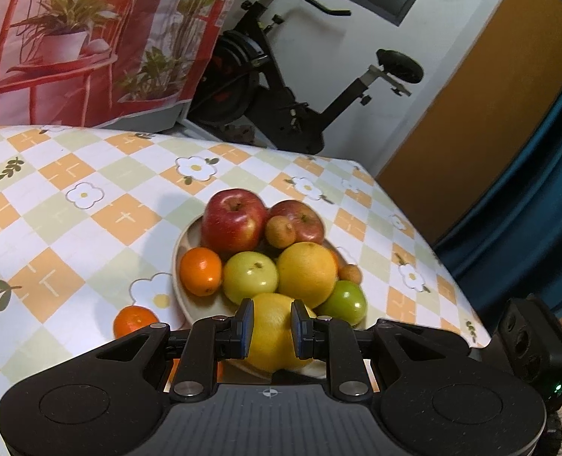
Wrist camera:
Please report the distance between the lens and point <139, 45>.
72.0 cm
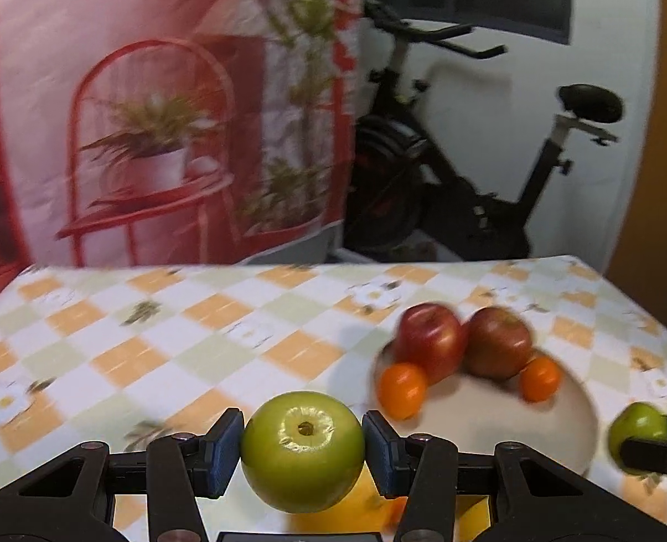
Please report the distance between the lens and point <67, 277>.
45.8 cm
